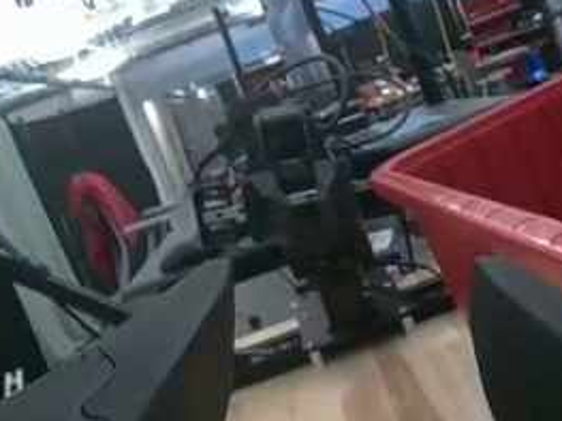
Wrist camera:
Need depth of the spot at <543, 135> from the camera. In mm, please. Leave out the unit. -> 571
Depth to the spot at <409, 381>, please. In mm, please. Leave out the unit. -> 653
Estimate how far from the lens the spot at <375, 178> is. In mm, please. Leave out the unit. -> 546
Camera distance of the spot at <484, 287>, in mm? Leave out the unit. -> 103
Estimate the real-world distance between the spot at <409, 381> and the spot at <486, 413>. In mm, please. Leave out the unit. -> 110
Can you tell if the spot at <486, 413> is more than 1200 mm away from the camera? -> no
